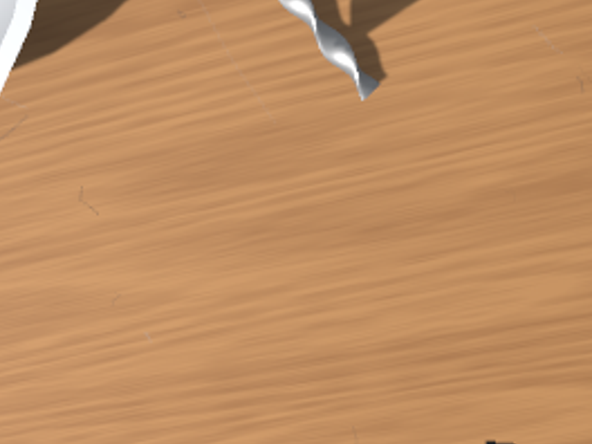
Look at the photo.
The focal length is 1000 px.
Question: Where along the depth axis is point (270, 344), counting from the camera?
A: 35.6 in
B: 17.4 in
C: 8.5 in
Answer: C

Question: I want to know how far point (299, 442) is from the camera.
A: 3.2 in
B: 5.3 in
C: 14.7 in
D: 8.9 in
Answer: D

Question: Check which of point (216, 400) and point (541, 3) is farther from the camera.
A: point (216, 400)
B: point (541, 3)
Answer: A

